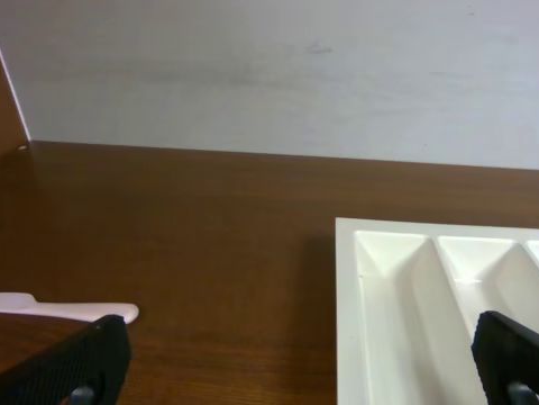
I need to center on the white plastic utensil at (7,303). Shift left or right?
Left.
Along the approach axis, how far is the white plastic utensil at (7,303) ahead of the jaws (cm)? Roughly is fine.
Approximately 18 cm.
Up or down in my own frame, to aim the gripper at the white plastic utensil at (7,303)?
Down.
